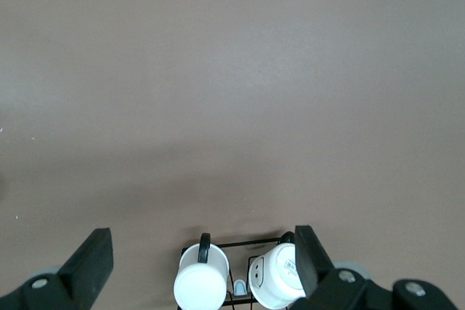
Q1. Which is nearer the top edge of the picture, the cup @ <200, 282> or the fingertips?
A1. the fingertips

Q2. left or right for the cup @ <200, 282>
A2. left

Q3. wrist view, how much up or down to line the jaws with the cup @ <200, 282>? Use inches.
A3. 10 down

